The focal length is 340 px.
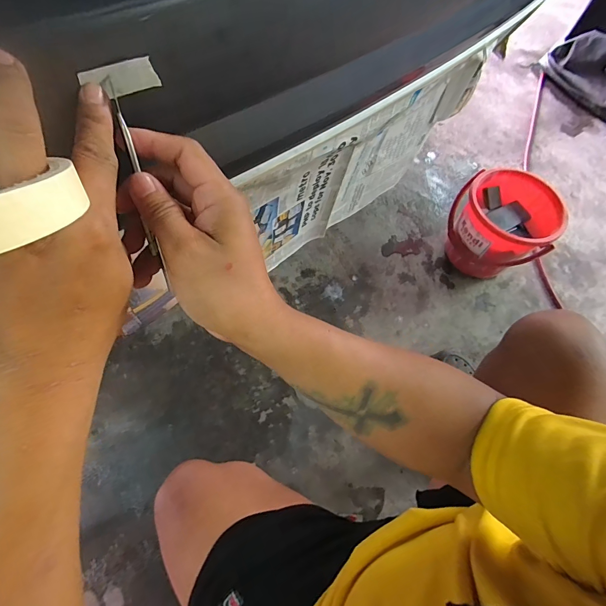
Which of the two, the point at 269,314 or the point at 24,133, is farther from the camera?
the point at 269,314

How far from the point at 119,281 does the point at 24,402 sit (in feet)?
0.252

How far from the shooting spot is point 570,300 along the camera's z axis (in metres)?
1.014

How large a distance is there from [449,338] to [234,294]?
849mm

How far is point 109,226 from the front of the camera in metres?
0.184

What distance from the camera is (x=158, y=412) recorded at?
0.826 meters

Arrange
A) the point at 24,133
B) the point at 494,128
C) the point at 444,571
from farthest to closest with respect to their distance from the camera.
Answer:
the point at 494,128
the point at 444,571
the point at 24,133

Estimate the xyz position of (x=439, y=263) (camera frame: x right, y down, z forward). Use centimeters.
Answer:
(42.4, -12.3, 106.8)

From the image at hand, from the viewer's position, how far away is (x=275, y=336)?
0.771 feet

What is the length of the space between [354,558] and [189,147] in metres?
0.455

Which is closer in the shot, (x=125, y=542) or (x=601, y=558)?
(x=601, y=558)

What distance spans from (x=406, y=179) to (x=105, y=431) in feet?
3.858

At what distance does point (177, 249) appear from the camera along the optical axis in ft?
0.677

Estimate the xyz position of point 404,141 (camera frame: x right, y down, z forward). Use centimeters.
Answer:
(18.6, -29.5, 63.0)

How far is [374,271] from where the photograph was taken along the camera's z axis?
1.019m

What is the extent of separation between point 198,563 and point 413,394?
400 mm

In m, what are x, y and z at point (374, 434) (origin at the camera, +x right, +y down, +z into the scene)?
(0.059, 0.110, 0.288)

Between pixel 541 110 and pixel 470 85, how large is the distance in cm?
129.7

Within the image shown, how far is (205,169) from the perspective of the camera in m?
0.223

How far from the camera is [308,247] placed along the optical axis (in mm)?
1040

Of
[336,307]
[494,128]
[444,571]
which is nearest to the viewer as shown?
[444,571]

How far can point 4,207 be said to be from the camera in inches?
4.60

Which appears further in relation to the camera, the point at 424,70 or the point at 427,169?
the point at 427,169
